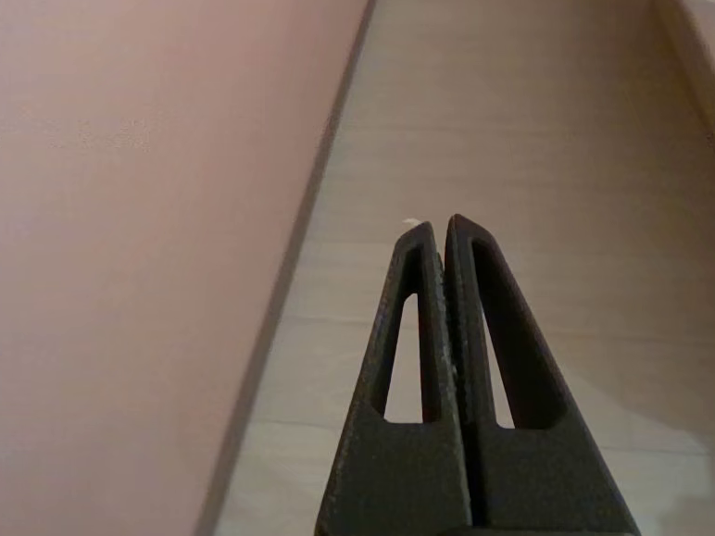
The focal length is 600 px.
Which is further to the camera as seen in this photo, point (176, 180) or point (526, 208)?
point (526, 208)

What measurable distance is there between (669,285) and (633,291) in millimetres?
65

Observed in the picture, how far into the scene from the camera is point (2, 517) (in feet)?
1.426

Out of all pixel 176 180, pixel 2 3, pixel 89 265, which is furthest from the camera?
pixel 176 180

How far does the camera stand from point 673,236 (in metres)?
1.093

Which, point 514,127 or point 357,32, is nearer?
point 514,127

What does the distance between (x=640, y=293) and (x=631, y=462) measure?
31.9cm

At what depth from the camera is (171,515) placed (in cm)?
69.2

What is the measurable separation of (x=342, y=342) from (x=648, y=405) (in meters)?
0.477

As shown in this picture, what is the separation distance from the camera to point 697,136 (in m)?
1.288

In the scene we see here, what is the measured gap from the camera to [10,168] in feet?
1.394

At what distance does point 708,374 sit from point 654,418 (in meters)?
0.128

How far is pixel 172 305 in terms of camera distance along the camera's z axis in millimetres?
673

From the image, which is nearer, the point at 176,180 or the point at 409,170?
the point at 176,180

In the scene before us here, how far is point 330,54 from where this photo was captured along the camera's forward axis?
51.94 inches

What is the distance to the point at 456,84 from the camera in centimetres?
149.9

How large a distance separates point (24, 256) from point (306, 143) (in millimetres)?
771

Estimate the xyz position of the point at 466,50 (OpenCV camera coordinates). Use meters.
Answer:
(0.294, -0.584, 1.611)

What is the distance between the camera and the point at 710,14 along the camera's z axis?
94.2cm

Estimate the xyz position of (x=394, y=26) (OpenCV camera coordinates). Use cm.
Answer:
(10.7, -69.1, 172.6)

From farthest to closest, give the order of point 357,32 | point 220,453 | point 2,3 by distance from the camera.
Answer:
point 357,32 > point 220,453 > point 2,3

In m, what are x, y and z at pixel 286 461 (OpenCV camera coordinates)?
(-0.099, 0.275, 0.861)

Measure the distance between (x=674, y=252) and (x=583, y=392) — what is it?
36.5 cm
